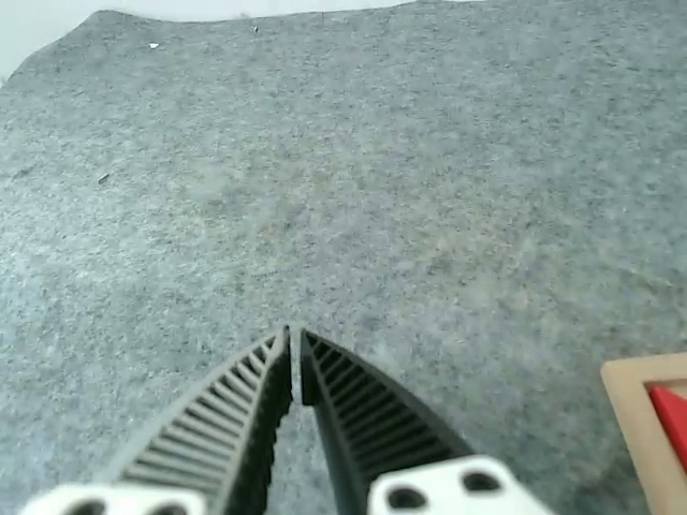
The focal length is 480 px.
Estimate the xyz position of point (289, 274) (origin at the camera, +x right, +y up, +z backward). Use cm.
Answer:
(-2.7, -0.8, -24.6)

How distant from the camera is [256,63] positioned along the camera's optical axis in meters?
0.385

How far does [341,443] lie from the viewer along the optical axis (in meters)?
0.089

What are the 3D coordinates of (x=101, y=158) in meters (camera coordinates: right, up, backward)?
(-0.170, 0.071, -0.344)

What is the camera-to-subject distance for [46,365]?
237 mm

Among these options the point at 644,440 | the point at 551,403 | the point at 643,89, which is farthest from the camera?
the point at 643,89

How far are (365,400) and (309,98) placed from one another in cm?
28.3

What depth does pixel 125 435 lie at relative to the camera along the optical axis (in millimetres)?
208

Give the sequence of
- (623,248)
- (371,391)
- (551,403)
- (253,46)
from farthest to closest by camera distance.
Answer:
(253,46), (623,248), (551,403), (371,391)

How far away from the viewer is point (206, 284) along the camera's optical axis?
0.827 feet

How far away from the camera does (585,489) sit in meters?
0.163

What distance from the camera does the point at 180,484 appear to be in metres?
0.078

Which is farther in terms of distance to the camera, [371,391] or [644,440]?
[644,440]

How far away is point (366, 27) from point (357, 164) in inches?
6.43

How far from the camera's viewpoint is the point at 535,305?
208 millimetres

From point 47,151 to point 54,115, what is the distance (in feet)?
0.170

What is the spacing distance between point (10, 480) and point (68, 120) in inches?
11.16

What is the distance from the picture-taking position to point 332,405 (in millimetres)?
100

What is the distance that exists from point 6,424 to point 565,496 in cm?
23.5

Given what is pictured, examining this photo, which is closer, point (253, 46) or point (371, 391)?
point (371, 391)

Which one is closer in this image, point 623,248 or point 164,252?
point 623,248

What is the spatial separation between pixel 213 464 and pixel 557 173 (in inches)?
9.10

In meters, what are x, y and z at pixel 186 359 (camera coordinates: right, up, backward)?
(-0.073, -0.047, -0.227)
